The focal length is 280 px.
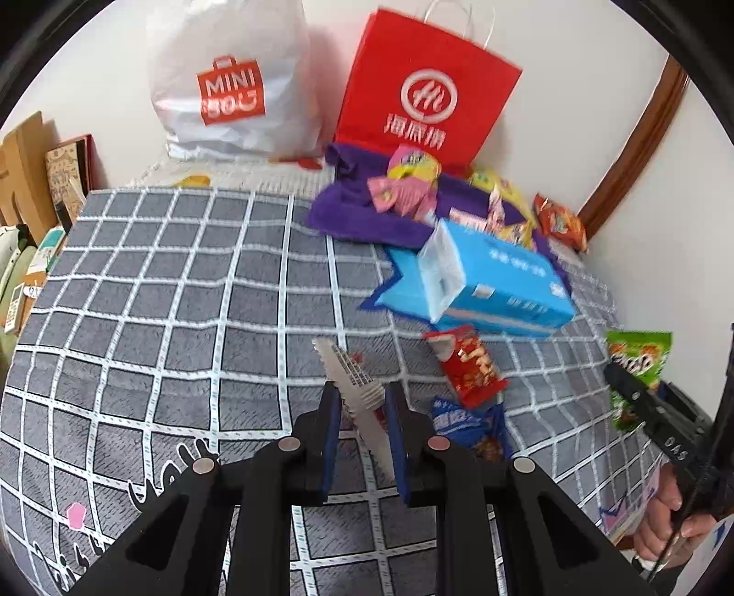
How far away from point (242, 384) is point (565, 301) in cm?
29.6

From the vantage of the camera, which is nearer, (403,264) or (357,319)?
(357,319)

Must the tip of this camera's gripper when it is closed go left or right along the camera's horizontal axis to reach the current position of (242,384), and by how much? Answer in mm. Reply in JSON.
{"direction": "left", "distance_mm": 71}

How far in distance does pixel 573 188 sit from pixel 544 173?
0.119 metres

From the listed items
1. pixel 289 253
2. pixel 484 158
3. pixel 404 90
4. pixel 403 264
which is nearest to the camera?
pixel 289 253

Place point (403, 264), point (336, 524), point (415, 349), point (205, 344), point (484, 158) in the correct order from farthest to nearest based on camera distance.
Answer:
point (484, 158) → point (403, 264) → point (415, 349) → point (205, 344) → point (336, 524)

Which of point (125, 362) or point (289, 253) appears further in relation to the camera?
point (289, 253)

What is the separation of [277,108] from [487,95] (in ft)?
0.988

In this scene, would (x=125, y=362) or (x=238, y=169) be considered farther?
(x=238, y=169)

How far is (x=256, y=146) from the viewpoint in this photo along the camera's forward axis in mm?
320

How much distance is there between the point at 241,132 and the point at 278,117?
5.4cm

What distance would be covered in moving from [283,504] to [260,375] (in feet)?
0.386

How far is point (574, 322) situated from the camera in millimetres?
319

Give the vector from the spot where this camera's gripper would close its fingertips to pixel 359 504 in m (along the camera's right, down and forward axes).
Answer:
(-0.001, 0.068, 0.001)

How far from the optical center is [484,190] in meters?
0.420

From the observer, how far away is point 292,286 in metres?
0.215

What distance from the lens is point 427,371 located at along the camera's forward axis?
0.662 ft

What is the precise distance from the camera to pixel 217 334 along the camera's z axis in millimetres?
170

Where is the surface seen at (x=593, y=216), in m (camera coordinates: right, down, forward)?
(0.639, -0.280, 0.542)

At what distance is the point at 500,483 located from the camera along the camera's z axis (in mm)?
62

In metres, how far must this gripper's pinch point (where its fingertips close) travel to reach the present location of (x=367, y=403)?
0.007

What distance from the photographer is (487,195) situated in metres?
0.421

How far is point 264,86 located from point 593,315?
596 millimetres

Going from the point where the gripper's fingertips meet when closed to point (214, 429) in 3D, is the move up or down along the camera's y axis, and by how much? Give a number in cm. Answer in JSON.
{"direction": "down", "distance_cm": 2.7}

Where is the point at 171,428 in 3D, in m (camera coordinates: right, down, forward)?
(-0.107, 0.062, 0.123)

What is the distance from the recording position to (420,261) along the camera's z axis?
0.904 ft

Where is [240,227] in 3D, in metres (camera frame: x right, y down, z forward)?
(-0.113, -0.085, 0.237)
